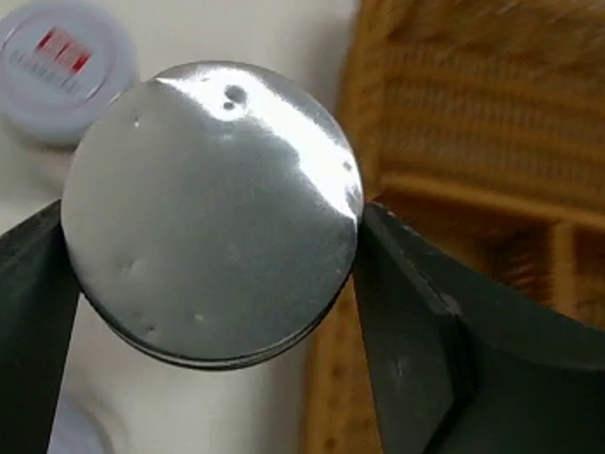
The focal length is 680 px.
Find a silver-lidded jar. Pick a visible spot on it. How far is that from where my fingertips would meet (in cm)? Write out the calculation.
Where the fingertips would meet: pixel (217, 218), depth ≈ 14.9 cm
Silver-lidded jar: pixel (214, 217), depth ≈ 13.0 cm
Forward = object depth - fingertip depth = 13.0 - 14.9 = -1.9 cm
Right of the fingertips ≈ 0.0 cm
Down from the fingertips ≈ -0.2 cm
Straight-line distance = √(forward² + right² + down²) = √((-1.9)² + 0.0² + (-0.2)²) = 1.9 cm
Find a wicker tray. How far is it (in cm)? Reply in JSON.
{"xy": [562, 151], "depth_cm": 37.9}
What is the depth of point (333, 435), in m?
0.267
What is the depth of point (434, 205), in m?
0.316
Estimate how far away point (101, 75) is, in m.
0.275
